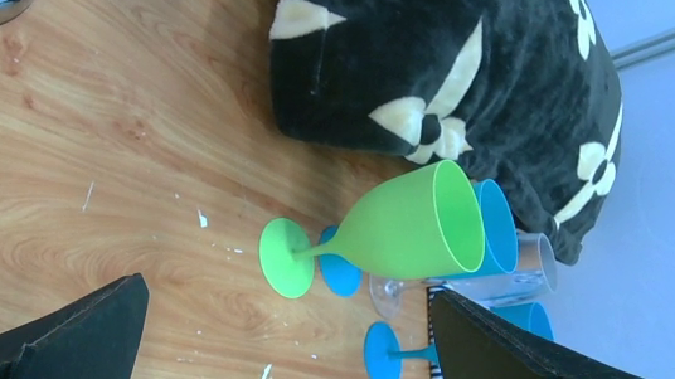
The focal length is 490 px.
Pushing the blue cup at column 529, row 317 from its left side in the image, would it travel toward the middle or the edge of the photo?
[A] the edge
[B] the middle
A
Between the blue cup and the image centre, which has the larger pixel x-coordinate, the object or the centre?
[A] the centre
[B] the object
B
